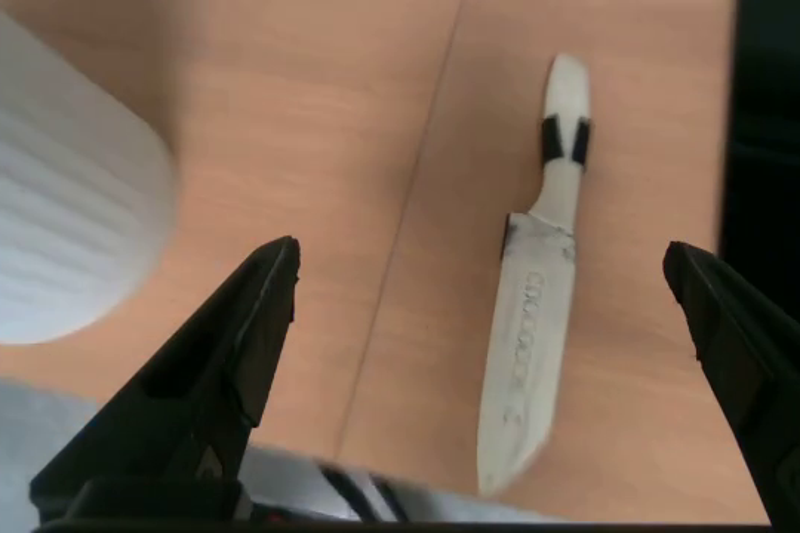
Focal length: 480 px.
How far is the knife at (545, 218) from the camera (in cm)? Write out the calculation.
Real size ≈ 28.0 cm
Edges: (505, 488), (570, 57)
Size in pixels = √((570 - 505)² + (488 - 57)²) = 436 px
Depth = focal length × real size / size in pixels = 480 × 28.0 / 436 = 30.8 cm
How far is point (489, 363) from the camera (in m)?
0.282
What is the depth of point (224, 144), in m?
0.334
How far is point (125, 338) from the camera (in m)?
0.296
